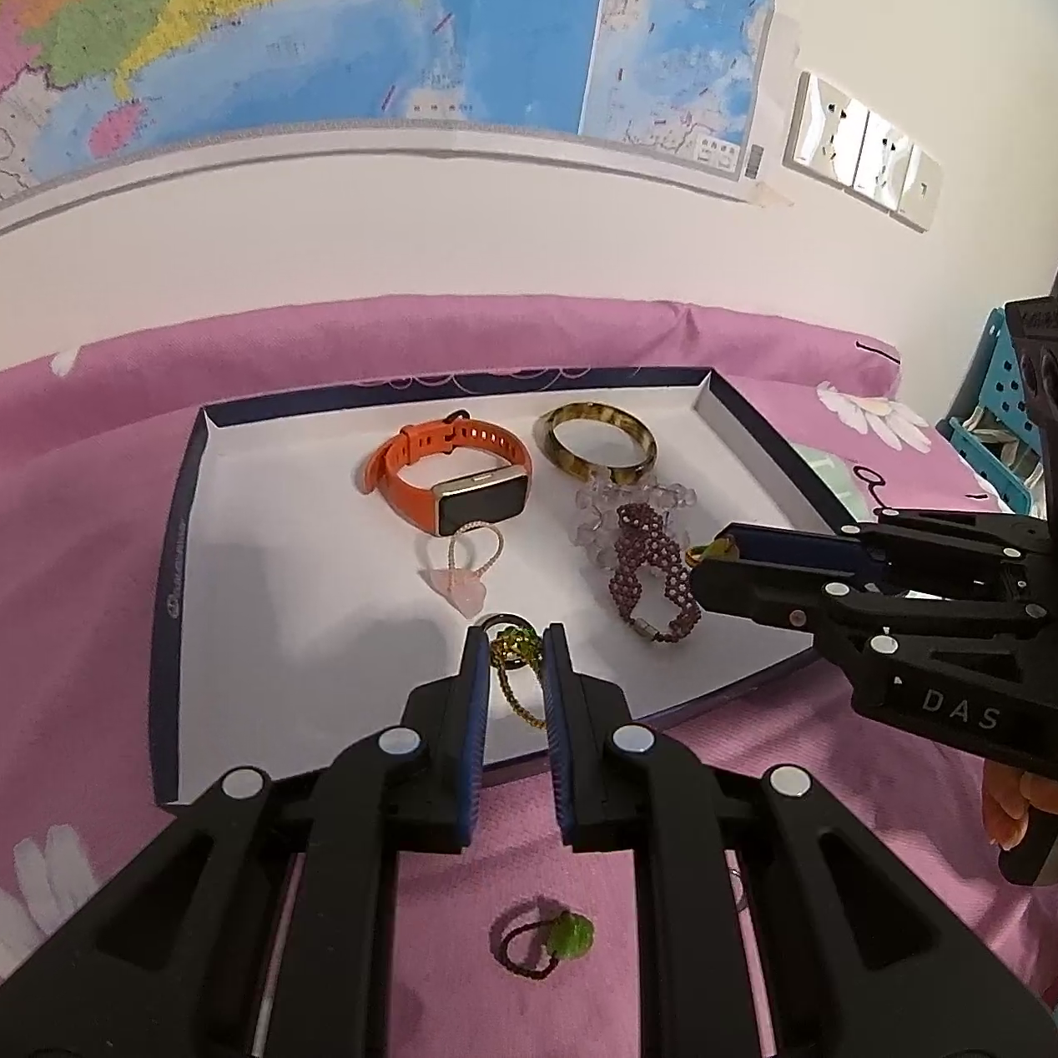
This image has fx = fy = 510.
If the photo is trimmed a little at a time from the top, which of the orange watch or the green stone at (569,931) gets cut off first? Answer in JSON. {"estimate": "the orange watch"}
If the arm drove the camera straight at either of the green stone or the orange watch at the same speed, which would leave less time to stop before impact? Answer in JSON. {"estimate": "the green stone"}
